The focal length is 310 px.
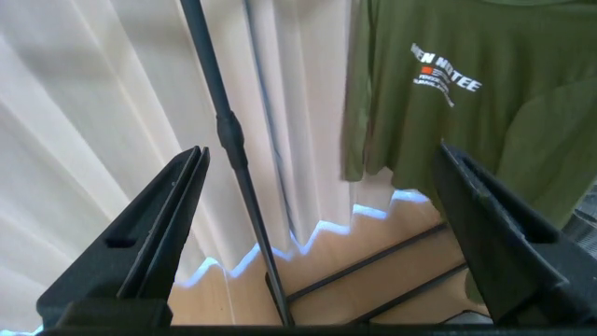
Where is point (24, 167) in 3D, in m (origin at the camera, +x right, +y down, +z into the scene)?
(-0.577, -0.003, 0.638)

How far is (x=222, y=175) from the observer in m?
0.85

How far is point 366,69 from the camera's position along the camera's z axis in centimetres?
59.3

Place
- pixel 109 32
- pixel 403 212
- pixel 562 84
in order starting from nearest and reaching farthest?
pixel 562 84 → pixel 109 32 → pixel 403 212

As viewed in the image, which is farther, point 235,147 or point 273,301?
point 273,301

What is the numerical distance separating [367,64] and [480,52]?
0.20 meters

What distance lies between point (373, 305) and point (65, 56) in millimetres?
1046

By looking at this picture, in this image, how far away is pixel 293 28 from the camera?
0.65m

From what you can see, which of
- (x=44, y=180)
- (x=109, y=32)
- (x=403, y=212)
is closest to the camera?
(x=109, y=32)

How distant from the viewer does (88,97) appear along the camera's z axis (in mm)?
581

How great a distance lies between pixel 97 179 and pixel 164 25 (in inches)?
15.36

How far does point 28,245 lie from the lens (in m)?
0.76

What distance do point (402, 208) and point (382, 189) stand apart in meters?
0.17

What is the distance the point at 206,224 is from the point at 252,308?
0.35 metres

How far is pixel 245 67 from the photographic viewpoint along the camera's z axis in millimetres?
629

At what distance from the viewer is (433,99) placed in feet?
1.77

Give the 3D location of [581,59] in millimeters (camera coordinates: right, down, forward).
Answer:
(339, -130, 354)

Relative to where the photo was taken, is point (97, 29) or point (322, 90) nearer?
point (97, 29)

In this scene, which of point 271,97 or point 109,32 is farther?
point 271,97

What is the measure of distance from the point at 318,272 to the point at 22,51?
98.8 centimetres

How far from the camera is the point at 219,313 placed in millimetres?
1028

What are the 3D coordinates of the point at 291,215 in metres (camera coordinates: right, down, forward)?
(-0.014, 0.155, 1.022)

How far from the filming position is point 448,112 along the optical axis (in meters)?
0.53
